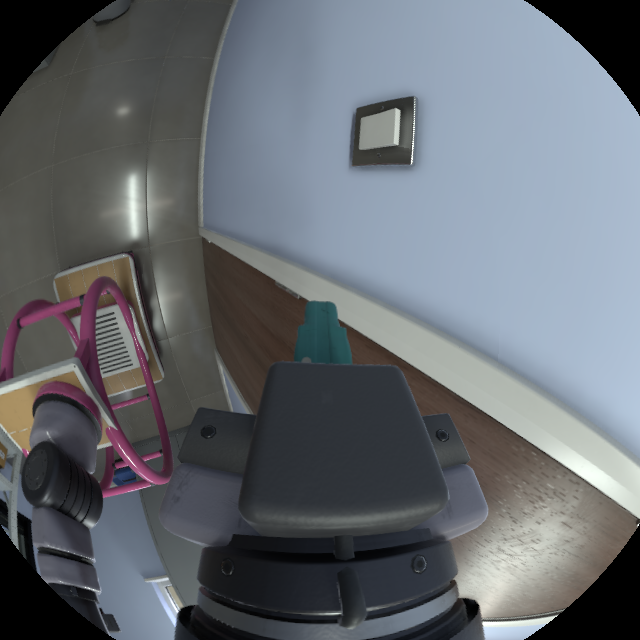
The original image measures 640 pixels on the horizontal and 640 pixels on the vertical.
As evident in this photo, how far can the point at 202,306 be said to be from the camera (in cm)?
134.6

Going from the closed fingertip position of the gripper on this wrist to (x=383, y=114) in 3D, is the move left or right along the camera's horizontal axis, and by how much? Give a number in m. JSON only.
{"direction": "right", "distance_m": 0.067}

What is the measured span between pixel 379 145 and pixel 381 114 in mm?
40

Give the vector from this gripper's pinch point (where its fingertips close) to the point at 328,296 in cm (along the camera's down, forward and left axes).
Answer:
(-2.7, 15.7, -1.2)

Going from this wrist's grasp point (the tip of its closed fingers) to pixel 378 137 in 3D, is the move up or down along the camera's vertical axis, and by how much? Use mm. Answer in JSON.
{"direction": "up", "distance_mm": 188}

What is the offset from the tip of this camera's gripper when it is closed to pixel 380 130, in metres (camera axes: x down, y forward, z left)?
(-0.194, 0.009, -0.064)

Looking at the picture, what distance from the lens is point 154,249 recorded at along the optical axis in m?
1.009

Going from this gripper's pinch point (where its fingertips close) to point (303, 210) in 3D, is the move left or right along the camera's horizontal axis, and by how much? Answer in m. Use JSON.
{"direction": "left", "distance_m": 0.027}

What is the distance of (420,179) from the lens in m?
0.182

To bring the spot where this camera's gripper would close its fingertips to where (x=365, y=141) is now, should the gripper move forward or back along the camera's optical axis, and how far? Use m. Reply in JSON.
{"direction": "forward", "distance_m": 0.031}

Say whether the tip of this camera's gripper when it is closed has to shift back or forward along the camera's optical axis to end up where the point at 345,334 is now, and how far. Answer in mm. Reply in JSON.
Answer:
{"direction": "back", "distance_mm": 44}

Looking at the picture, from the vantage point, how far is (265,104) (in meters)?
0.350

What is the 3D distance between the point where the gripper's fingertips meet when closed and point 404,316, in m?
0.111

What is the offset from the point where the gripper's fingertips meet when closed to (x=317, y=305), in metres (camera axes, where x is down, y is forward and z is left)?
(-0.004, -0.012, 0.002)

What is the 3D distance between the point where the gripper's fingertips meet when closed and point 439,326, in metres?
0.130

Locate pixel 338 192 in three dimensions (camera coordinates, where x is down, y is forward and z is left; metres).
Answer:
(-0.172, 0.275, -0.025)

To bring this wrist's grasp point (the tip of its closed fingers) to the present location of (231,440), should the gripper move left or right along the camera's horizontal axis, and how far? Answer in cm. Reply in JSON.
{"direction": "left", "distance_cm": 2.4}

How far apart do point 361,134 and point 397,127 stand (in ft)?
0.173

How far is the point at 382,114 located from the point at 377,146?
4.0 centimetres

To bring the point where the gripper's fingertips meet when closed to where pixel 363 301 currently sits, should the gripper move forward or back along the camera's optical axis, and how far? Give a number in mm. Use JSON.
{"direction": "forward", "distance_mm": 105}
